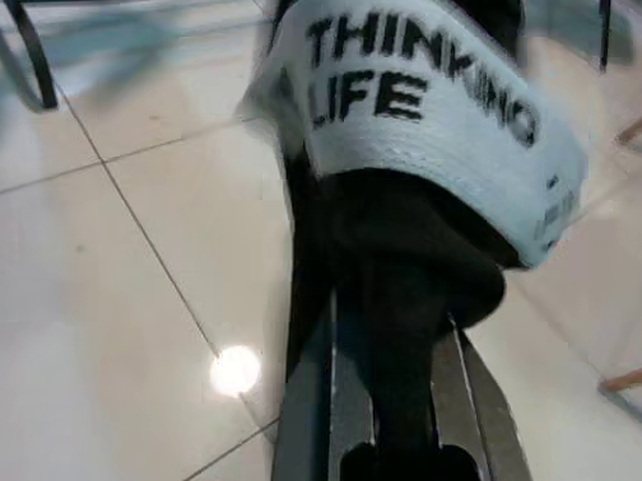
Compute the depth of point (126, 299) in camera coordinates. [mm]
831 millimeters.
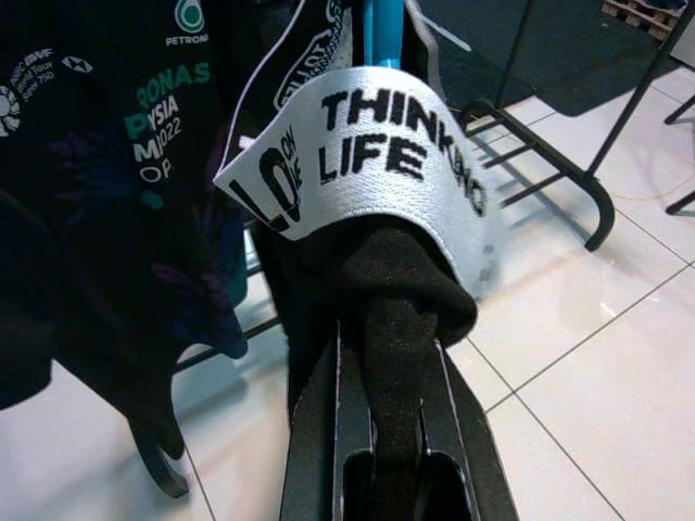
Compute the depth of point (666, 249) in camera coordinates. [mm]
1081 millimeters.
